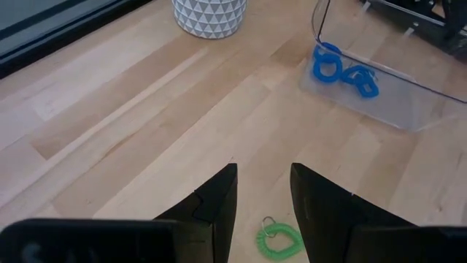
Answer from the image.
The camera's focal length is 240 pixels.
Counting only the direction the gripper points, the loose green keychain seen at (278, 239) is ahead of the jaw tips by 12.8 cm.
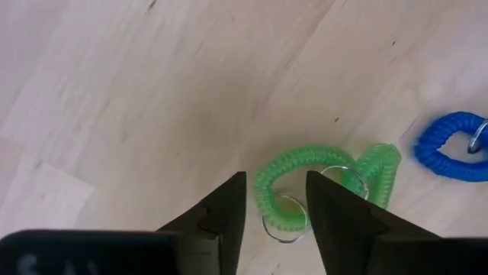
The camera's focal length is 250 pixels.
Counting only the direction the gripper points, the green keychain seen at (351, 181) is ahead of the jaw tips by 0.8 cm.
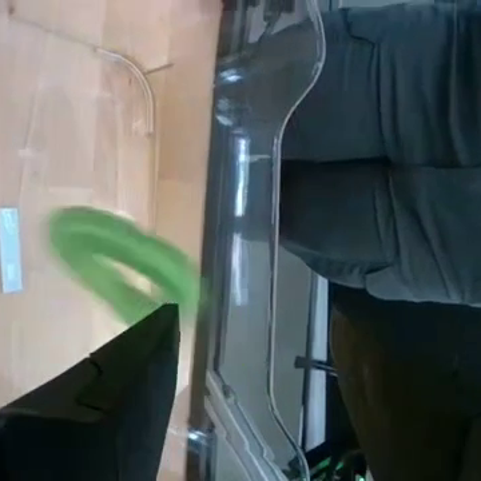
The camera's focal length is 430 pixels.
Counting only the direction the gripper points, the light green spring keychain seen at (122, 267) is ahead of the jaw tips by 13.7 cm.
